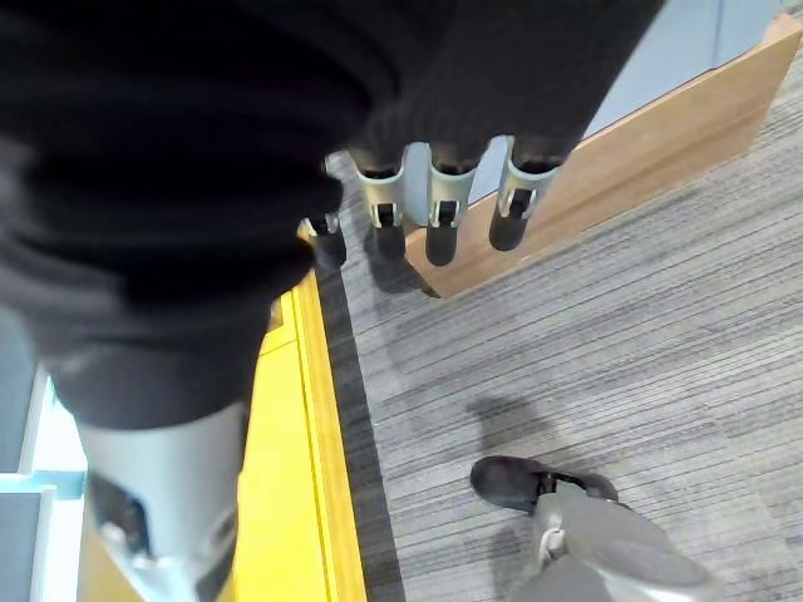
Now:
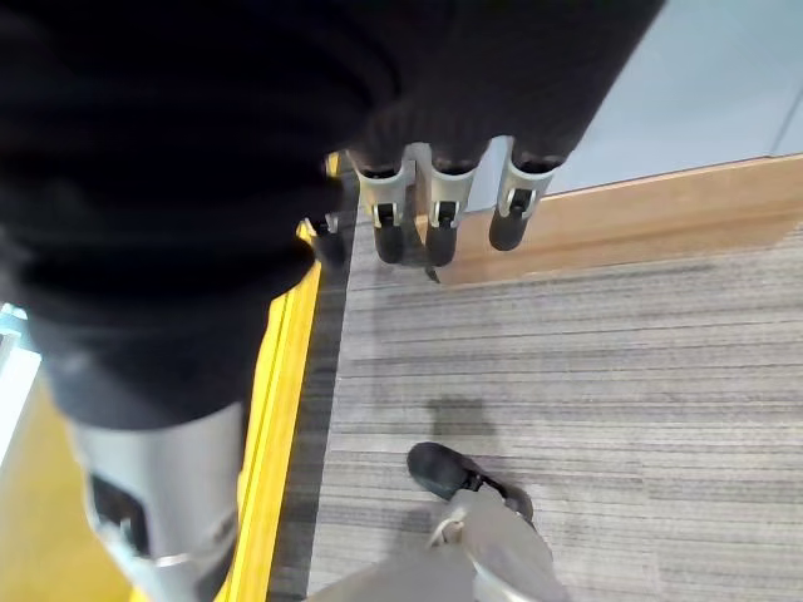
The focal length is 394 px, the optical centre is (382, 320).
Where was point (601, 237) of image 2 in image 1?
[579, 200]
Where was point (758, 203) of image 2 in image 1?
[717, 117]
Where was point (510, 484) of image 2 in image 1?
[583, 473]
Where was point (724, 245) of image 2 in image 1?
[699, 166]
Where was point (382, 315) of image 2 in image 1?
[395, 347]
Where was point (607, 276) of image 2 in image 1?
[599, 234]
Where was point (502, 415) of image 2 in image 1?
[549, 405]
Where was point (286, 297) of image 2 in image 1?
[300, 359]
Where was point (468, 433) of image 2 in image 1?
[522, 435]
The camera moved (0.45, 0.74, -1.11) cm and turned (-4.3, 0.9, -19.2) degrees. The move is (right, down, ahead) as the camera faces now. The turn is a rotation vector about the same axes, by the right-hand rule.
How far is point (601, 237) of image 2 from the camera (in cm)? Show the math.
Match in image 1: (579, 200)
Lens distortion: small
Corrected for the turn = (579, 200) rotated by (4.3, -0.9, 19.2) degrees = (609, 241)
Parallax in x = 609 - 601 = 8 px, too small to triangulate
Depth ≈ 57.1 cm
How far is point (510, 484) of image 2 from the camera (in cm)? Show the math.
Match in image 1: (583, 473)
Lens distortion: small
Corrected for the turn = (583, 473) rotated by (4.3, -0.9, 19.2) degrees = (515, 493)
Parallax in y = 493 - 484 = 9 px, too small to triangulate
Depth ≈ 56.0 cm
